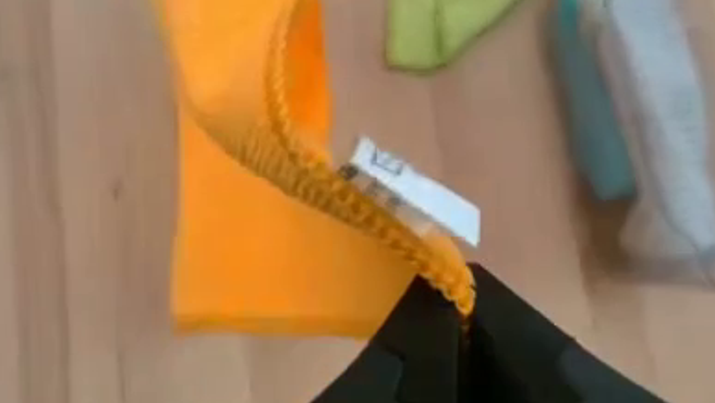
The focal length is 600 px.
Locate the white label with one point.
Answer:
(422, 196)

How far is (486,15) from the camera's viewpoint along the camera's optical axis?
42.8 cm

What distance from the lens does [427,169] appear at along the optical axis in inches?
16.02

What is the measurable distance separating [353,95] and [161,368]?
8.07 inches

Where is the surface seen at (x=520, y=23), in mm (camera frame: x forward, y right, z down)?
(443, 124, -135)

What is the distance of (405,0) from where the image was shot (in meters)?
0.42

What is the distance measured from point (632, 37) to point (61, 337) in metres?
0.39

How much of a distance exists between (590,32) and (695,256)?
0.16 metres

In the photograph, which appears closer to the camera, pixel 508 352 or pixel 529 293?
pixel 508 352

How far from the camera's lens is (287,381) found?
1.200 ft

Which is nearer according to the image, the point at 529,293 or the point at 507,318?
the point at 507,318

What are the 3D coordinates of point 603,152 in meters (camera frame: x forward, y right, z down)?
(0.399, 0.169, -0.034)

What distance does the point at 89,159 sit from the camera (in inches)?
14.34

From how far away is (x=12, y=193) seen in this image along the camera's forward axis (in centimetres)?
35.3

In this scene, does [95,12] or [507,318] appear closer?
[507,318]

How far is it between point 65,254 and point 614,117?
347 mm

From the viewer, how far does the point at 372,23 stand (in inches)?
16.43

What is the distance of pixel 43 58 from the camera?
0.37 metres
